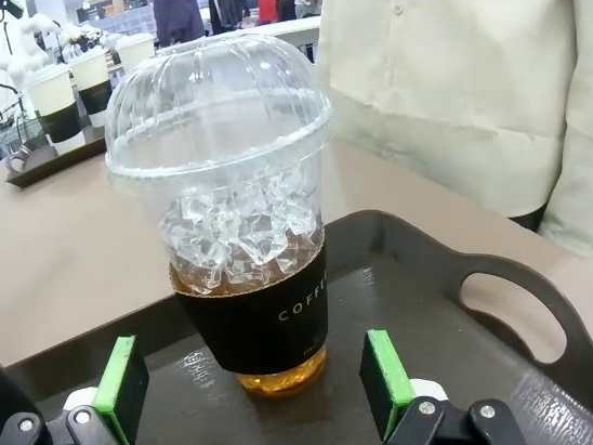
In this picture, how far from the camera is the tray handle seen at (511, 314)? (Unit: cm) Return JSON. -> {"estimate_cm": 22.6}
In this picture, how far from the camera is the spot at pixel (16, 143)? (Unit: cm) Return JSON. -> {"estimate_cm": 197.9}
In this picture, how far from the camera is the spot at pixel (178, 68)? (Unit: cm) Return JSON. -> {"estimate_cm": 11.5}
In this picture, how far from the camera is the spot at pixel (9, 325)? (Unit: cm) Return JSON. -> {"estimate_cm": 28.8}
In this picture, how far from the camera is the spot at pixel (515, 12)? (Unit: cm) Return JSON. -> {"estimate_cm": 29.7}
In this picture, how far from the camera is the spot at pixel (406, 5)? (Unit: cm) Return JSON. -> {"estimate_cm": 38.2}
